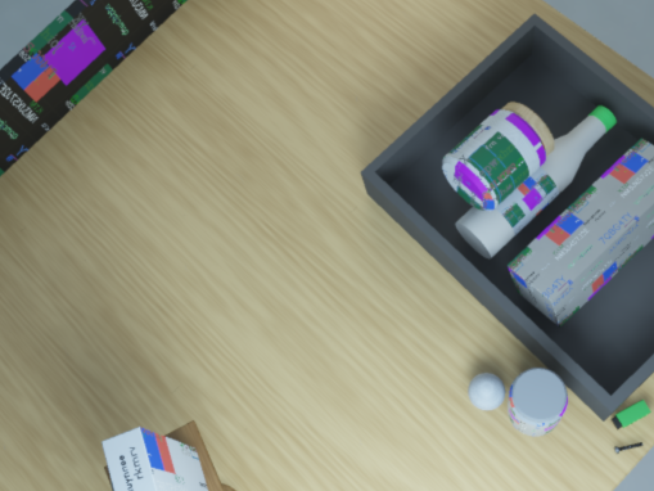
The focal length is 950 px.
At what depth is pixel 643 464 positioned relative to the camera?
1.781 m

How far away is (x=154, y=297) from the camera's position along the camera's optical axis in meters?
1.227

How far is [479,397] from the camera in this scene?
1086 mm

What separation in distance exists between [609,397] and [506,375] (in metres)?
0.135

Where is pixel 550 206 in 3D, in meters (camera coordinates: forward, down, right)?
(1.180, -0.049, 0.278)

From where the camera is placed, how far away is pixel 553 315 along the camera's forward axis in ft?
3.598

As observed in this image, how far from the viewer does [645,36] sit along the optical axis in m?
2.047

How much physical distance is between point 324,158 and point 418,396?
33.7 centimetres

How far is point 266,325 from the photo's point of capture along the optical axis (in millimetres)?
1192

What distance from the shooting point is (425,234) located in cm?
111.8

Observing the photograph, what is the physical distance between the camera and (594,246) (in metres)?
1.071

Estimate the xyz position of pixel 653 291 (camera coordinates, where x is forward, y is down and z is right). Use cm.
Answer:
(112.8, 5.4, 38.7)
